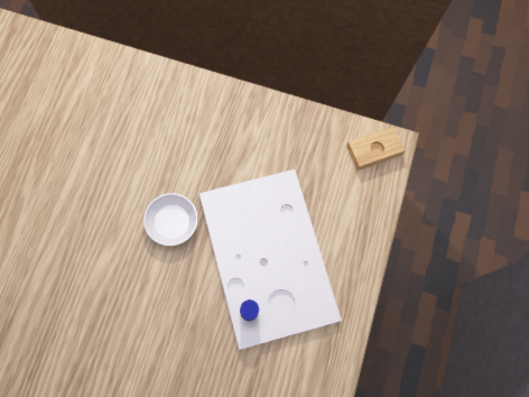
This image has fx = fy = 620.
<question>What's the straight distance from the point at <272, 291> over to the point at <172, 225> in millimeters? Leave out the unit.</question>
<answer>160</answer>
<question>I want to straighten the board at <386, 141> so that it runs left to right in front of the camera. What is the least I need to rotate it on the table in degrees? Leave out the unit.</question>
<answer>20</answer>
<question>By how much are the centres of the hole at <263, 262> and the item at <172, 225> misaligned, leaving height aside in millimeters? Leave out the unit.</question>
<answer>135</answer>
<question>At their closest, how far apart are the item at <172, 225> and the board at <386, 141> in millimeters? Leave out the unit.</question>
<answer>229</answer>
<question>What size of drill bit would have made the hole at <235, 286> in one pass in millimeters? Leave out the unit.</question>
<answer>22</answer>
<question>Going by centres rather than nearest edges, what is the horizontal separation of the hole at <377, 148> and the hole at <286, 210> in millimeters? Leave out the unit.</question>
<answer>153</answer>
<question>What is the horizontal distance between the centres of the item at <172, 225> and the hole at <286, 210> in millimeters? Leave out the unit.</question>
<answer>155</answer>
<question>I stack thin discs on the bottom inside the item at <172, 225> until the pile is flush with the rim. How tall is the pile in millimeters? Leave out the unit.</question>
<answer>15</answer>
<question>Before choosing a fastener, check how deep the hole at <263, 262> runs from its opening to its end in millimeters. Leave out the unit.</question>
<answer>8</answer>
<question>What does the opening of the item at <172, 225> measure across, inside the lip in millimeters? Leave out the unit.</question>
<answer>67</answer>
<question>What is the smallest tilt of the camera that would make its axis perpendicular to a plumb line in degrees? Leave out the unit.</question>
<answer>74</answer>
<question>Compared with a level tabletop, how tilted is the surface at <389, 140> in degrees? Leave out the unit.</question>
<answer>1</answer>
